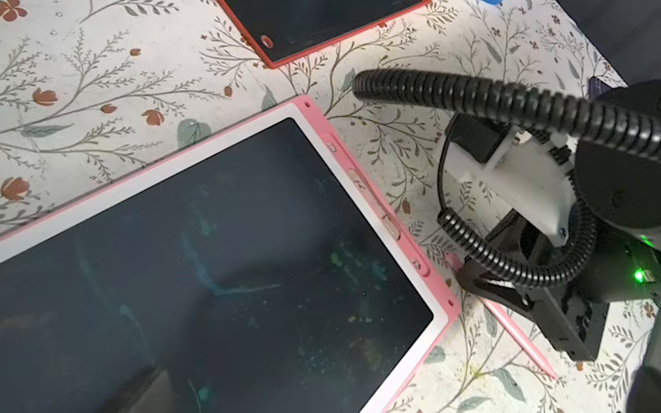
farther item, the surface at (228, 21) vs the surface at (145, 98): surface at (228, 21)
the surface at (229, 229) distance from lens (centimeters): 29.6
estimated depth of the surface at (511, 108) (centimeters): 11.9
the surface at (562, 411) camera distance (centimeters): 34.8
nearer item, the surface at (564, 88) vs the surface at (475, 346): surface at (475, 346)
real distance the surface at (228, 21) to the surface at (564, 88) (centimeters): 39.8
